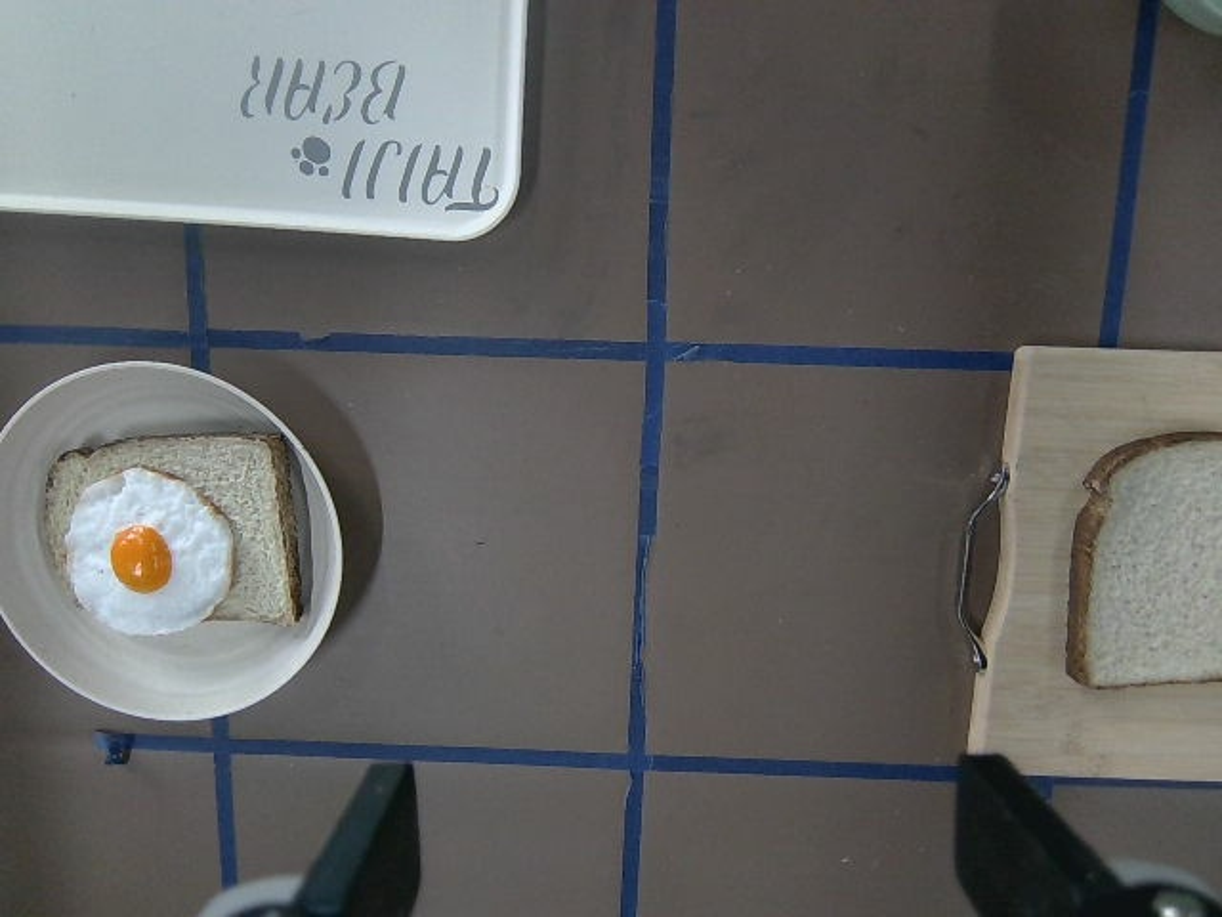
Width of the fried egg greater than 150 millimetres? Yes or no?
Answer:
No.
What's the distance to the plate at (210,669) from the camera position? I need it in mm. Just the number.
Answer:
501
